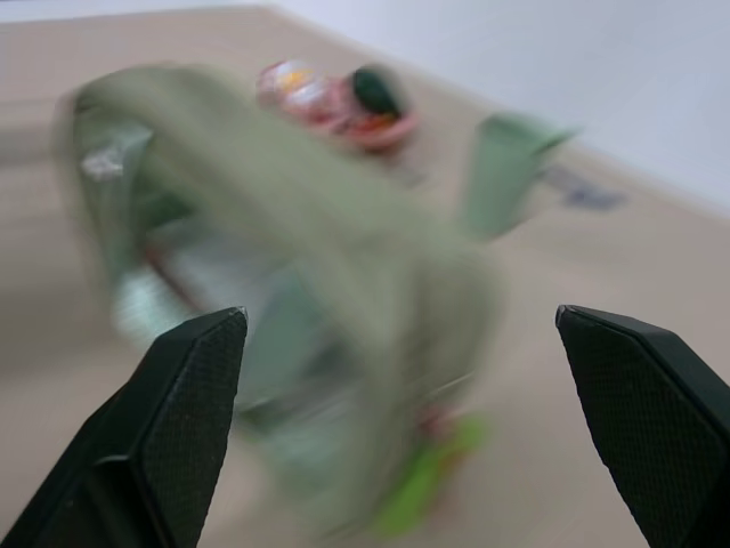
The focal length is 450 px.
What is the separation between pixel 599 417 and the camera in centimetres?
8.5

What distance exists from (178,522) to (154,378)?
0.02 meters

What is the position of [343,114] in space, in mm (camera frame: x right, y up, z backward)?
(-19, 198, -563)

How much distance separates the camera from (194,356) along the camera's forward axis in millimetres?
73

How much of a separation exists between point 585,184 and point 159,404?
1.935 ft

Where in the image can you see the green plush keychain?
[428, 478]

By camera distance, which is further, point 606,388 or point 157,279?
point 157,279

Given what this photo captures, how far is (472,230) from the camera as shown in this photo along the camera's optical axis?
0.44 metres

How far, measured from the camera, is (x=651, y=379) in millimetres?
70

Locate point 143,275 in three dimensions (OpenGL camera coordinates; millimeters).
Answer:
(-127, -1, -264)

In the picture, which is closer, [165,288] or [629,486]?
[629,486]

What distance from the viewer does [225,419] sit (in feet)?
0.28

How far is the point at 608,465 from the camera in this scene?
8.3 cm

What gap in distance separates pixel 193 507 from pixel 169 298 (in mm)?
207

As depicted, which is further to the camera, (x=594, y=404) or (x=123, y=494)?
(x=594, y=404)

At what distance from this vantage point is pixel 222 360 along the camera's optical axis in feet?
0.28

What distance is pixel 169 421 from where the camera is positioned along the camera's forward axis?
6.4 cm

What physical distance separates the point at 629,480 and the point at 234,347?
0.08 m
